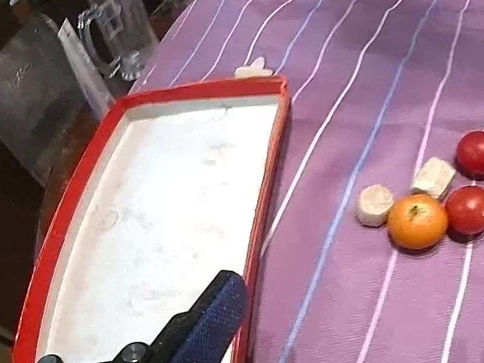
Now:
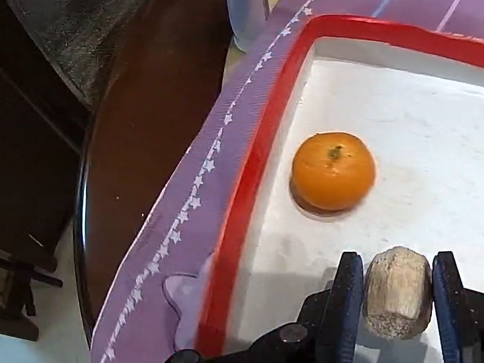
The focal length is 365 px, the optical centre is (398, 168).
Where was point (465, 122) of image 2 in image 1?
[185, 134]
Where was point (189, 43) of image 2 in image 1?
[93, 134]
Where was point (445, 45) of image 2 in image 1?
[178, 93]
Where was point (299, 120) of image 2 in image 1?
[114, 155]
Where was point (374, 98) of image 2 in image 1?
[147, 135]
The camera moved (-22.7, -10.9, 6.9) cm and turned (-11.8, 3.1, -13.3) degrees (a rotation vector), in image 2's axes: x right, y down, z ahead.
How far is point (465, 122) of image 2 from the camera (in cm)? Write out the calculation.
Match in image 1: (185, 134)
Lens distortion: too large to triangulate
Estimated depth ≈ 19.7 cm
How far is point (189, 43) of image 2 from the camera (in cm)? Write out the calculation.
Match in image 1: (93, 134)
Lens distortion: too large to triangulate
Estimated depth ≈ 23.8 cm
